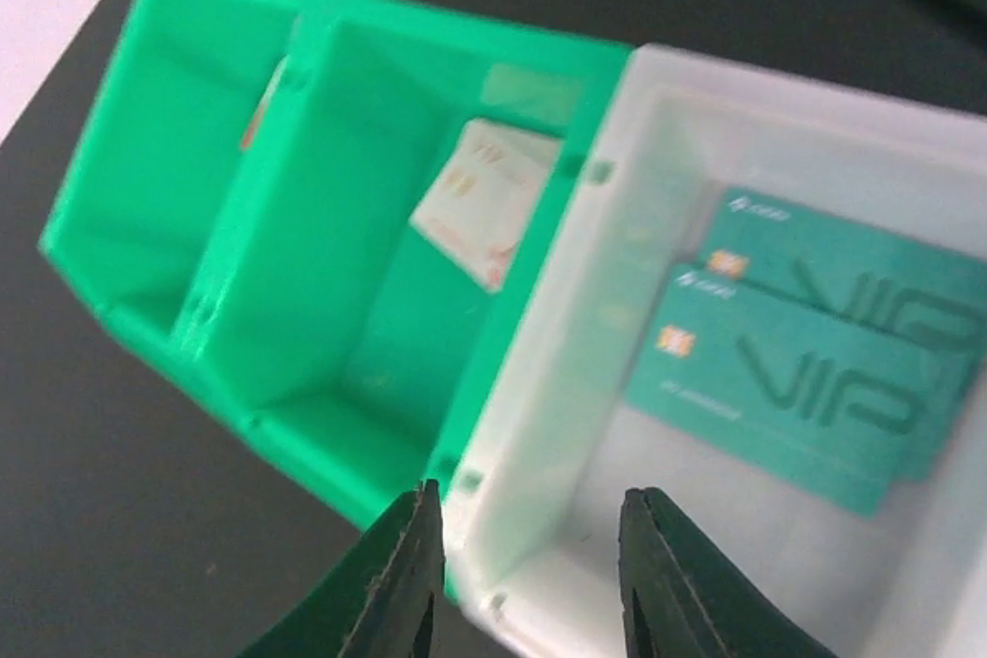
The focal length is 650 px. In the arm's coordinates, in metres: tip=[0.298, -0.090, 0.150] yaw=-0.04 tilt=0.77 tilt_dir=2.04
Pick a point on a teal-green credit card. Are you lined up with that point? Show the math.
Teal-green credit card: pixel (823, 400)
Going straight down, the gripper lands at: (706, 466)
Gap right in the picture ≈ 0.037 m
Gap up in the picture ≈ 0.021 m
Picture right, in the arm's axes = (cos(yaw), sin(yaw)) = (cos(-0.04), sin(-0.04)) = (0.999, -0.040)
Picture up, in the arm's axes = (-sin(yaw), cos(yaw)) = (0.040, 0.999)
Move = gap right × picture right + gap up × picture up = 0.037 × (0.999, -0.040) + 0.021 × (0.040, 0.999) = (0.038, 0.019) m
New position = tip + move = (0.298, -0.090) + (0.038, 0.019) = (0.336, -0.071) m
Distance to move = √(0.038² + 0.019²) = 0.042 m
Lined up (within 0.02 m)? 0.042 ≥ 0.02, so no
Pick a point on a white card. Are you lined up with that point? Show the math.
White card: pixel (476, 209)
Going straight down, the gripper lands at: (706, 466)
Gap right in the picture ≈ -0.088 m
Gap up in the picture ≈ 0.104 m
Picture right, in the arm's axes = (cos(yaw), sin(yaw)) = (cos(-0.04), sin(-0.04)) = (0.999, -0.040)
Picture up, in the arm's axes = (-sin(yaw), cos(yaw)) = (0.040, 0.999)
Move = gap right × picture right + gap up × picture up = -0.088 × (0.999, -0.040) + 0.104 × (0.040, 0.999) = (-0.084, 0.107) m
New position = tip + move = (0.298, -0.090) + (-0.084, 0.107) = (0.214, 0.017) m
Distance to move = √((-0.084)² + 0.107²) = 0.136 m
Lined up (within 0.02 m)? 0.136 ≥ 0.02, so no
